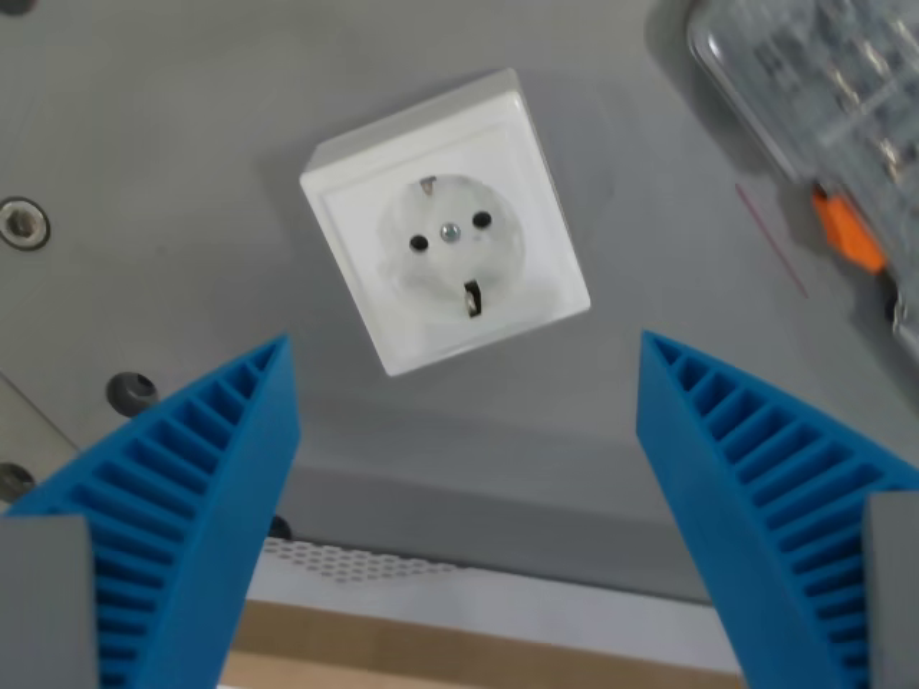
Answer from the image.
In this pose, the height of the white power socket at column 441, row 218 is 5.0 centimetres.
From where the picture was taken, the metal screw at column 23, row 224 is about 28.0 centimetres away.
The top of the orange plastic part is 1.9 centimetres above the table.
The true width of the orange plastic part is 1.3 centimetres.
